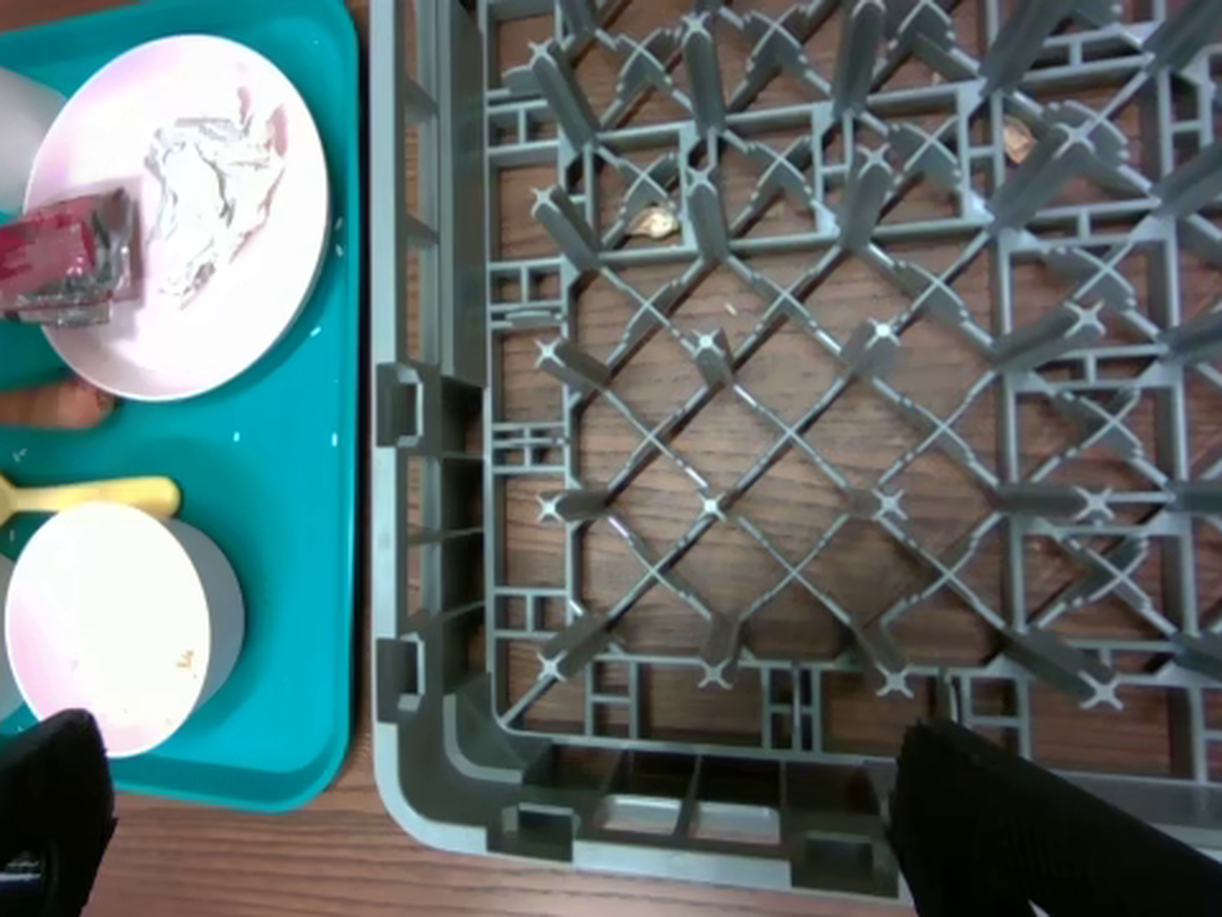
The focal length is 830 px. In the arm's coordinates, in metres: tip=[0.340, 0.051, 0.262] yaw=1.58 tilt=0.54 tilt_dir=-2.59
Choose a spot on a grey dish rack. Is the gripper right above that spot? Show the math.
Grey dish rack: at (737, 136)
Going straight down, the gripper lands at: (685, 555)
Gap right in the picture ≈ 0.021 m
Gap up in the picture ≈ 0.174 m
Picture right, in the arm's axes = (cos(yaw), sin(yaw)) = (cos(1.58), sin(1.58)) = (-0.009, 1.000)
Picture up, in the arm's axes = (-sin(yaw), cos(yaw)) = (-1.000, -0.009)
Move = gap right × picture right + gap up × picture up = 0.021 × (-0.009, 1.000) + 0.174 × (-1.000, -0.009) = (-0.174, 0.019) m
Target = tip + move = (0.340, 0.051) + (-0.174, 0.019) = (0.166, 0.070) m
Length of the move = √((-0.174)² + 0.019²) = 0.175 m
Lined up (within 0.02 m)? 0.175 ≥ 0.02, so no
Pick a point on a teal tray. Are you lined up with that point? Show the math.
Teal tray: at (255, 444)
Going straight down, the gripper lands at: (685, 555)
Gap right in the picture ≈ -0.213 m
Gap up in the picture ≈ 0.048 m
Picture right, in the arm's axes = (cos(yaw), sin(yaw)) = (cos(1.58), sin(1.58)) = (-0.009, 1.000)
Picture up, in the arm's axes = (-sin(yaw), cos(yaw)) = (-1.000, -0.009)
Move = gap right × picture right + gap up × picture up = -0.213 × (-0.009, 1.000) + 0.048 × (-1.000, -0.009) = (-0.046, -0.213) m
Target = tip + move = (0.340, 0.051) + (-0.046, -0.213) = (0.294, -0.162) m
Length of the move = √((-0.046)² + (-0.213)²) = 0.218 m
Lined up (within 0.02 m)? 0.218 ≥ 0.02, so no
